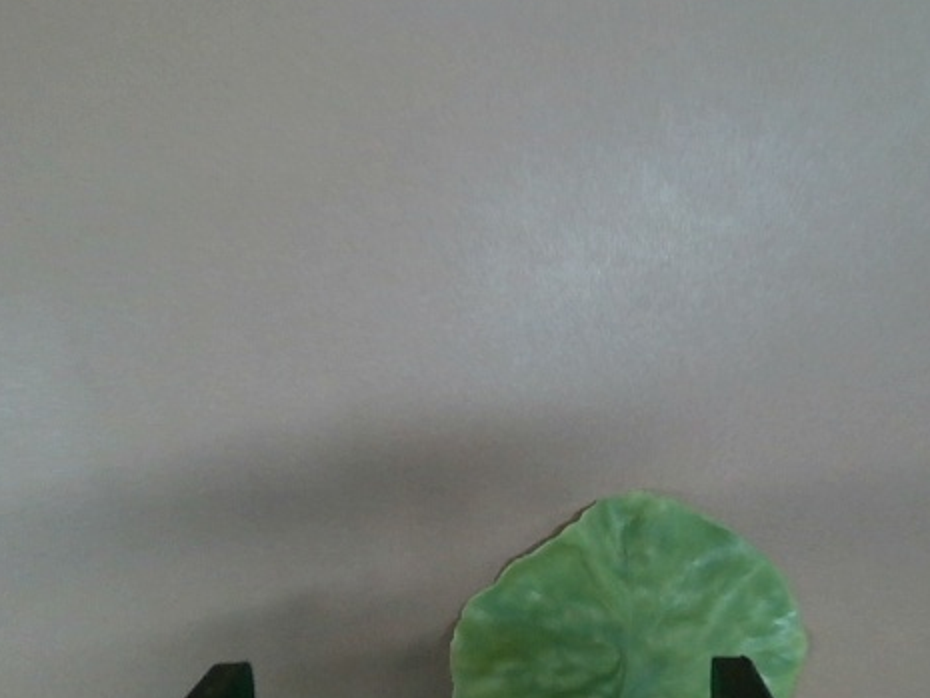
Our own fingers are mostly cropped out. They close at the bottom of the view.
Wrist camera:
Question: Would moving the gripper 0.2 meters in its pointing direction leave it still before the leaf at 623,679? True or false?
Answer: false

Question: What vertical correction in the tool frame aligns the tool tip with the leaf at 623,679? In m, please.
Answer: The up/down offset of the leaf at 623,679 from the tool axis, in the gripper frame, is 0.047 meters down.

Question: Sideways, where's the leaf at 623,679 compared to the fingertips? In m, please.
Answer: The side-to-side move that centers the gripper on the leaf at 623,679 is 0.040 meters to the right.

